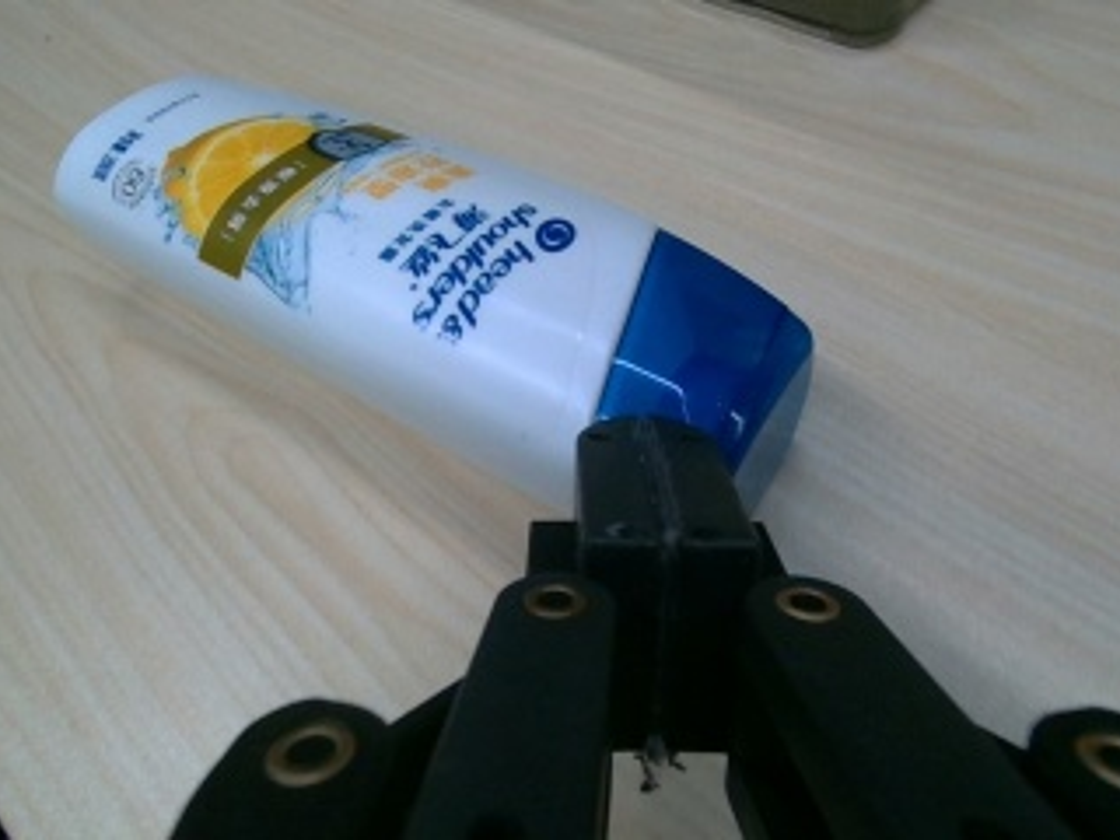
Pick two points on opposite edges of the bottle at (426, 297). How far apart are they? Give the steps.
Real size ≈ 4.9 cm
Endpoints: (370, 401), (502, 162)
Size in the image = √((502 − 370)² + (401 − 162)²) = 273 px
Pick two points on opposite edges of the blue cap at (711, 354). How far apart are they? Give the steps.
Real size ≈ 2.9 cm
Endpoints: (627, 323), (804, 388)
Size in the image = √((804 − 627)² + (388 − 323)²) = 189 px
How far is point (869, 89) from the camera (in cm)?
18.6
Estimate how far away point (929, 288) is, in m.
0.154
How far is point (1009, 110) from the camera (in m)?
0.175
